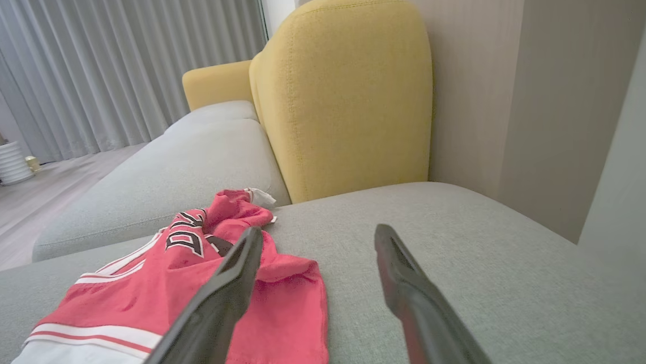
The extra depth of point (316, 87) over point (482, 362) is 45 cm.
The additional distance from the camera to point (174, 143), beyond point (238, 182), is 42 cm.
Measured point to point, point (238, 182) and point (174, 143) are 58 cm apart.
The depth of point (126, 13) is 302 cm.
Point (80, 110) sits 315 cm from the camera.
The distance from the camera to point (21, 249) is 122 cm.
Going straight from point (126, 13) to point (80, 110) covers 120 cm.
Taking depth into account, point (316, 87) and point (482, 362) are 50 cm apart.
